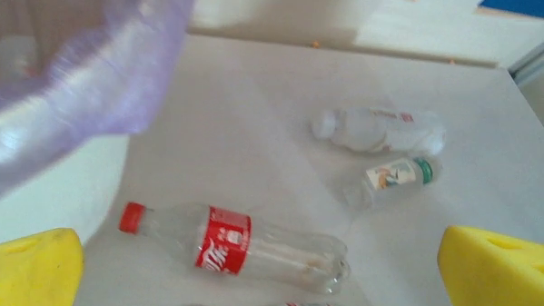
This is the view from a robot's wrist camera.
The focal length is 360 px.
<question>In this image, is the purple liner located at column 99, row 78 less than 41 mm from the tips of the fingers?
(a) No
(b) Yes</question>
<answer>a</answer>
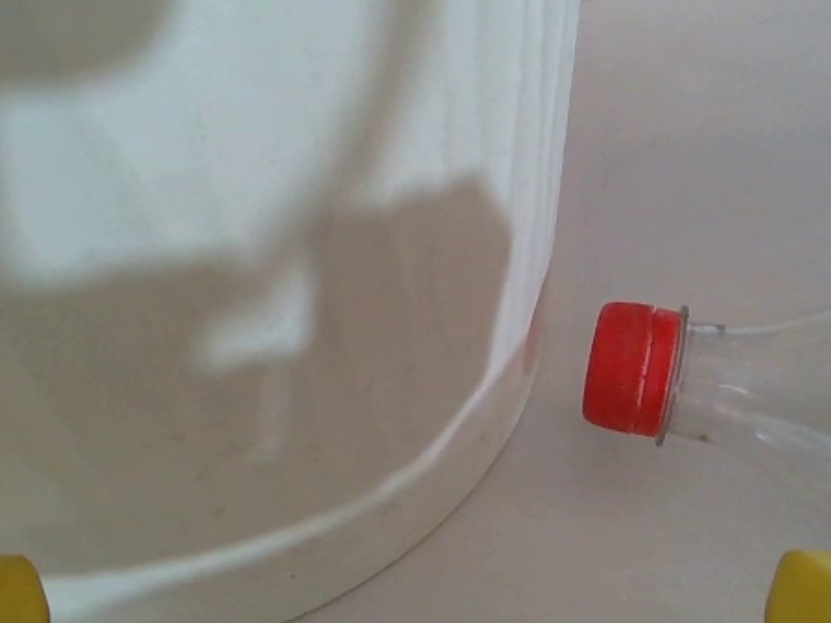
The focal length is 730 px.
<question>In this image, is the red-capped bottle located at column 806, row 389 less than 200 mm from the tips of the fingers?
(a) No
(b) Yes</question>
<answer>b</answer>
